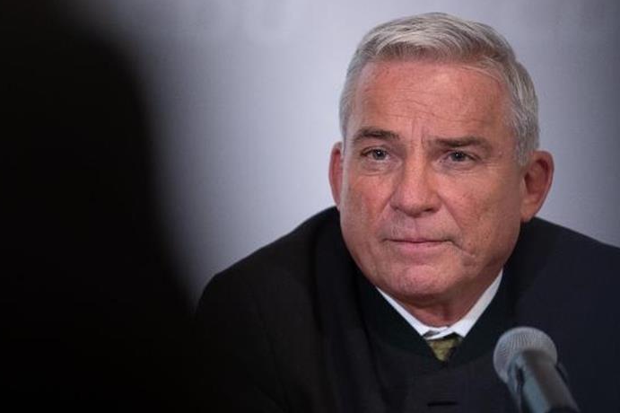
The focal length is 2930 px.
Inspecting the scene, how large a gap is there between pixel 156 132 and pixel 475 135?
714mm

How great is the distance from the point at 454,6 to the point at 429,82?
274 mm

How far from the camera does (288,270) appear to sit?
602cm

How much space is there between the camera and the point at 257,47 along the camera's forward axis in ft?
19.8

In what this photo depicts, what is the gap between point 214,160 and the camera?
6023 millimetres

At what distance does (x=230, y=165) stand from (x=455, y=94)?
1.80 ft

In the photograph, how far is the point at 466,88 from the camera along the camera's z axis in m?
5.75

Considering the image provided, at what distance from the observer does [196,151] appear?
6027 mm

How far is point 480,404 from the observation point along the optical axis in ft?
19.3

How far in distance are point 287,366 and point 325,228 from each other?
29 centimetres

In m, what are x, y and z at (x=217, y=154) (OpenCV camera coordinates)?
(-0.19, -0.11, 6.02)

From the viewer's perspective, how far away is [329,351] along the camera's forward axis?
19.5ft

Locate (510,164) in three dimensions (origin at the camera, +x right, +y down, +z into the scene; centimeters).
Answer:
(40, -8, 584)

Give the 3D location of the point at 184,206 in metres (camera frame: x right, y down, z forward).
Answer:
(-0.26, 0.00, 6.04)

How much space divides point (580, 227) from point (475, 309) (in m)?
0.28

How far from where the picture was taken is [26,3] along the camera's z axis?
20.1 feet

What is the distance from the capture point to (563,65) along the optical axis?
19.6 feet

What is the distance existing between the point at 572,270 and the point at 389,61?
22.9 inches
